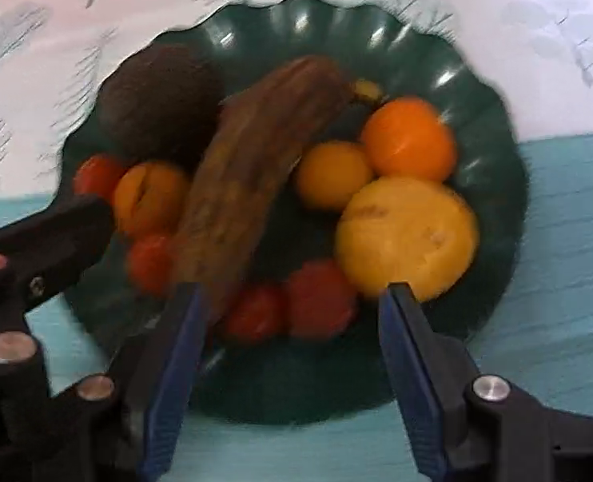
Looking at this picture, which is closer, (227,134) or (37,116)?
(227,134)

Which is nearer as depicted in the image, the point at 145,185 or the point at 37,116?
the point at 145,185

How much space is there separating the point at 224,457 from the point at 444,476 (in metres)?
0.15

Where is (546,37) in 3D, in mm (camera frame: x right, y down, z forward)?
(168, -129, 274)

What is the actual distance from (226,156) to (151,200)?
49mm

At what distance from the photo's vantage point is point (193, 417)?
0.21 meters

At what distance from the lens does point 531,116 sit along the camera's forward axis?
0.25m

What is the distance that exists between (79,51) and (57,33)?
0.04m

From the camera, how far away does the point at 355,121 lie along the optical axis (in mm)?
251

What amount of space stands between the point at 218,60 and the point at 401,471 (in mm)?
242

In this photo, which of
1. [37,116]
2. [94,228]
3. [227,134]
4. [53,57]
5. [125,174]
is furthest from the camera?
[53,57]

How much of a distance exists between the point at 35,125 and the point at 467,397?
0.32 metres

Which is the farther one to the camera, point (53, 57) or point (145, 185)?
point (53, 57)

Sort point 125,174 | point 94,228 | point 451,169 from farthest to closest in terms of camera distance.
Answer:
point 125,174 > point 451,169 > point 94,228

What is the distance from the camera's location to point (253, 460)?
0.20m

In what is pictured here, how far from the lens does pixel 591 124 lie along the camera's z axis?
0.801 feet

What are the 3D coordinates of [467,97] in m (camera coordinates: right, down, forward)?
(0.090, -0.072, 0.236)

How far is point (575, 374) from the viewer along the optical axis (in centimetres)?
19.5

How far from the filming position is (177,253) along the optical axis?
0.19m

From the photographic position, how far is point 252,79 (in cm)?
27.2

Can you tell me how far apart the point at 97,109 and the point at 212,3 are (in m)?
0.13

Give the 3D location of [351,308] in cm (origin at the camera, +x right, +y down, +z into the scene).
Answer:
(2.2, 2.8, 19.5)

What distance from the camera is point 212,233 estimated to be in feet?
0.60
